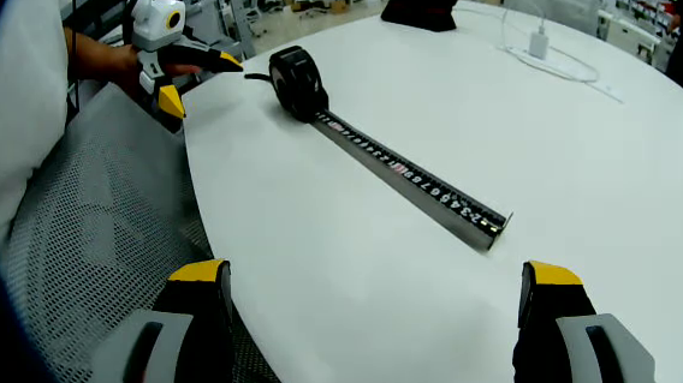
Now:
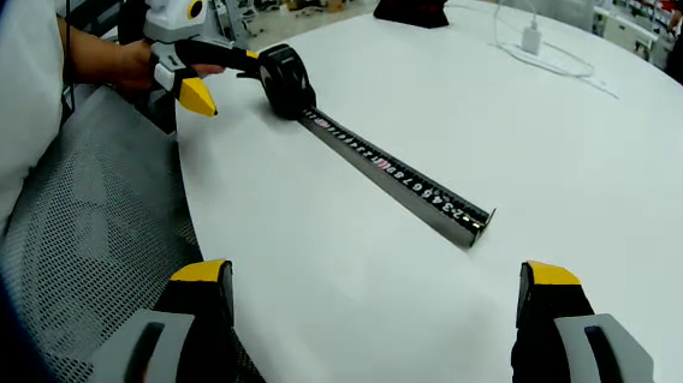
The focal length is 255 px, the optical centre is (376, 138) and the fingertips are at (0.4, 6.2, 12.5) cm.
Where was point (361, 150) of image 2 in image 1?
[377, 154]
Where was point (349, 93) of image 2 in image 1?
[361, 94]
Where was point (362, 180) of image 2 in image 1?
[378, 184]
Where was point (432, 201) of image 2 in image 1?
[450, 205]
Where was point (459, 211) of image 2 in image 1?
[477, 216]
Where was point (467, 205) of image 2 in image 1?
[485, 209]
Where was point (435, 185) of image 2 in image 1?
[453, 190]
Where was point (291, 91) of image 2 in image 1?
[305, 94]
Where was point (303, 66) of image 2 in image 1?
[316, 68]
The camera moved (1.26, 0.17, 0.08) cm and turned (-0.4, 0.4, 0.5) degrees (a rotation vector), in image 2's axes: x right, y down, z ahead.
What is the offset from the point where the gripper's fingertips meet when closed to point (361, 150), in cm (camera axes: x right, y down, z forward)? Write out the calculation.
Match in image 1: (377, 154)
Lens distortion: small
Without the rotation = (377, 154) rotated by (0.4, -0.4, -0.5) degrees = (375, 152)
Disparity in x = 375 - 361 = 14 px
Pixels from centre = 375 - 376 = -1 px
Depth = (focal length * move right - pixels from centre * move ahead) / disparity = (255 * 1.26 - (-1) * 0.08) / 14 = (321.3 - (-0.08)) / 14 = 321.38 / 14 = 23.0 cm
Right of the camera = (x - centre x) * depth / focal length = (361 - 376) * 23.0 / 255 = -1.4 cm
Down from the camera = (y - centre y) * depth / focal length = (150 - 138) * 23.0 / 255 = 1.1 cm
Offset = (right, down, depth) - fingertips = (-1.4, 1.1, 23.0) - (0.4, 6.2, 12.5) = (-1.8, -5.1, 10.5) cm
Would the fingertips close on that exact spot? no
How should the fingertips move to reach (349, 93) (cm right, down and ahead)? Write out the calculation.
Match in image 1: (361, 94)
Lens distortion: small
Without the rotation = (361, 94) rotated by (0.4, -0.4, -0.5) degrees = (359, 92)
Disparity in x = 359 - 349 = 10 px
Pixels from centre = 359 - 376 = -17 px
Depth = (focal length * move right - pixels from centre * move ahead) / disparity = (255 * 1.26 - (-17) * 0.08) / 10 = (321.3 - (-1.36)) / 10 = 322.66 / 10 = 32.3 cm
Right of the camera ~ -3.5 cm
Down from the camera ~ -5.9 cm
Offset = (right, down, depth) - fingertips = (-3.5, -5.9, 32.3) - (0.4, 6.2, 12.5) = (-3.9, -12.1, 19.8) cm
Would the fingertips close on that exact spot? no
